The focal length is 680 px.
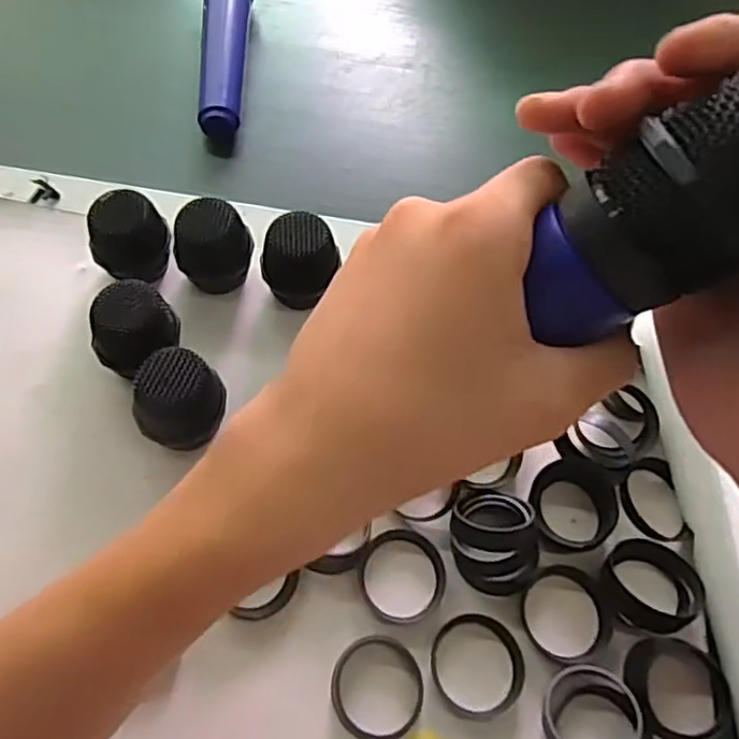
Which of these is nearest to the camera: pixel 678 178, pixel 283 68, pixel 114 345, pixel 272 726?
pixel 678 178

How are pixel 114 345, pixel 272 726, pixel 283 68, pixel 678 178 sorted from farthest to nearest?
pixel 283 68 → pixel 114 345 → pixel 272 726 → pixel 678 178

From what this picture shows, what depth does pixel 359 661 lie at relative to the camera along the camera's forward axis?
35.4cm

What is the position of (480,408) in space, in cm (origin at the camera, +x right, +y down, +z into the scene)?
(2.9, 0.9, 18.6)

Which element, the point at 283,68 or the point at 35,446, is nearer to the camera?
the point at 35,446

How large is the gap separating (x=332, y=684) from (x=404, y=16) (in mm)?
522

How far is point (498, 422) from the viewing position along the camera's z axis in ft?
0.617

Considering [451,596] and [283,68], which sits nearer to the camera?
[451,596]

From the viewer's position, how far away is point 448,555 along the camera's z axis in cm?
37.6

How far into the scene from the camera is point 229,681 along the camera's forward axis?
1.141 feet

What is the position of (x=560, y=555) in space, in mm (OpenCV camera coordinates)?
(98, 94, 380)

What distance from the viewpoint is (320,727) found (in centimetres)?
34.4

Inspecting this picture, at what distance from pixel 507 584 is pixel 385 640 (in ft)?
0.220

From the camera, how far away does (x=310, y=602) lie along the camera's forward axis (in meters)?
0.364

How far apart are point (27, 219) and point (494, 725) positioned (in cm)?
41.1

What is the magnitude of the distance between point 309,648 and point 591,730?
0.447ft

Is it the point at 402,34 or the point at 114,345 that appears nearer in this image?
the point at 114,345

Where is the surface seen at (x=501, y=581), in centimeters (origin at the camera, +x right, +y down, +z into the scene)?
(6.5, 10.3, 36.4)

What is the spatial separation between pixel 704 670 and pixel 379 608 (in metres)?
0.159

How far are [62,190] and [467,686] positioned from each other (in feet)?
1.307

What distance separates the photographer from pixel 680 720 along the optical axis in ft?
1.163

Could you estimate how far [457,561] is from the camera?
0.371m

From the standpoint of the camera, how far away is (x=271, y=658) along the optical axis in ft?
1.159
